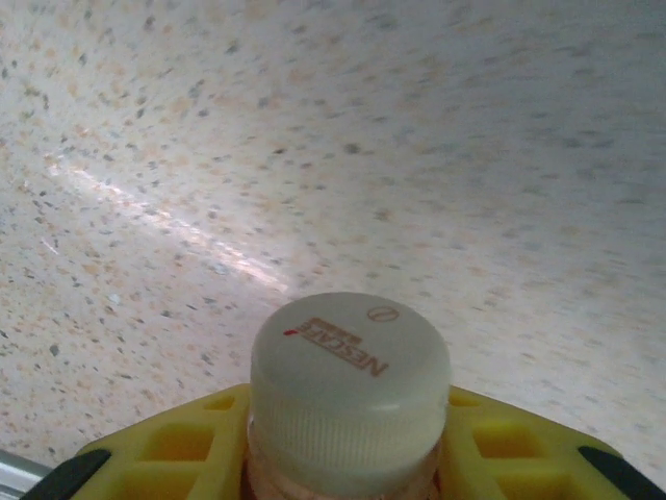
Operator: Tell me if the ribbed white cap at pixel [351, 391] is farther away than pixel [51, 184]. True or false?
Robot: False
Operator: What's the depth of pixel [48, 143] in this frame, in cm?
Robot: I'd say 12.7 cm.
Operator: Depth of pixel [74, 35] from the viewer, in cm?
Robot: Estimated at 11.6 cm.
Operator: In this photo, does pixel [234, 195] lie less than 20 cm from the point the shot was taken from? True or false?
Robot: True
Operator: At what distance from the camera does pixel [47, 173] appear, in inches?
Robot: About 5.1 in from the camera.
